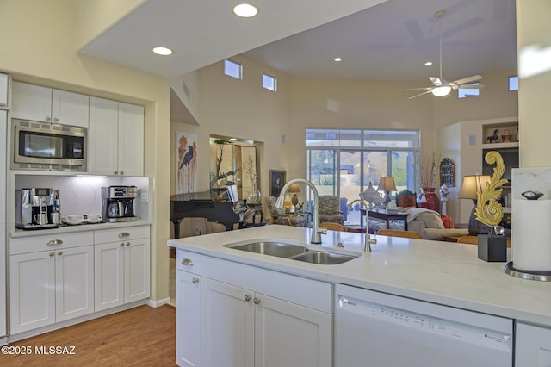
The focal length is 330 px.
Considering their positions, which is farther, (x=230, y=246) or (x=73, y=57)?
(x=73, y=57)

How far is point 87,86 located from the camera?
3.07 metres

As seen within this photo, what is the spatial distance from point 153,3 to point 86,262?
243 cm

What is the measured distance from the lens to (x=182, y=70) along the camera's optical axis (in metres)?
3.43

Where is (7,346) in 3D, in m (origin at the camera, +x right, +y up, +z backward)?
(-2.20, -1.34, -2.66)

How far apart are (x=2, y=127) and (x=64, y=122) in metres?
0.50

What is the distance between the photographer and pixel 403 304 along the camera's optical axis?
126 centimetres

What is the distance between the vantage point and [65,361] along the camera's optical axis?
8.17ft

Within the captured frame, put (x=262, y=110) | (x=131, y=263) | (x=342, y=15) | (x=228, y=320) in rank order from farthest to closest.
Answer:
1. (x=262, y=110)
2. (x=131, y=263)
3. (x=342, y=15)
4. (x=228, y=320)

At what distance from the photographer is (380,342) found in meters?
1.32

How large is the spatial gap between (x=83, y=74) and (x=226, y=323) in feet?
8.66

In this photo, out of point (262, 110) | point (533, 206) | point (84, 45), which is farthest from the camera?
point (262, 110)

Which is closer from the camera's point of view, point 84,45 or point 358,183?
point 84,45

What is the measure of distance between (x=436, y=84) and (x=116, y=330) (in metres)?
6.00

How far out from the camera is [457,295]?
1169 millimetres

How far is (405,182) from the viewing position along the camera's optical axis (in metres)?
10.2

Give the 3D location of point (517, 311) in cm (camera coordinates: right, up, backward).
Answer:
(77, -41, -104)

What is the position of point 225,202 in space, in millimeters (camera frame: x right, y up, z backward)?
(-782, -306, -5137)

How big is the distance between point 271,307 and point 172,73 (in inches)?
112

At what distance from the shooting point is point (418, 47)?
23.6 ft

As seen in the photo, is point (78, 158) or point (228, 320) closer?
point (228, 320)

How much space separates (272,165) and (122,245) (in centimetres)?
576

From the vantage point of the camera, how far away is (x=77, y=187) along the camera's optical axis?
11.6ft
